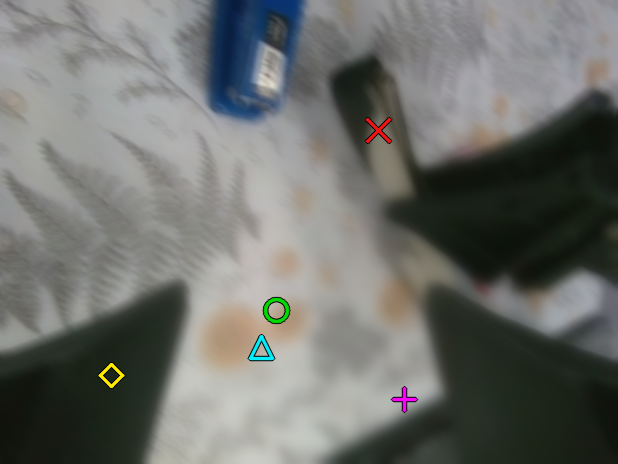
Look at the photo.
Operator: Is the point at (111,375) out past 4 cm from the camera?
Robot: Yep.
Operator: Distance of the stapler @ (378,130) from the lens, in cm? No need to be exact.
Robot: 21 cm.
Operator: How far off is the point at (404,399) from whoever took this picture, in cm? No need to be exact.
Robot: 35 cm.
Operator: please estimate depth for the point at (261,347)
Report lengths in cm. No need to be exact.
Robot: 26 cm.
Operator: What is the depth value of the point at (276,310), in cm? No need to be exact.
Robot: 26 cm.
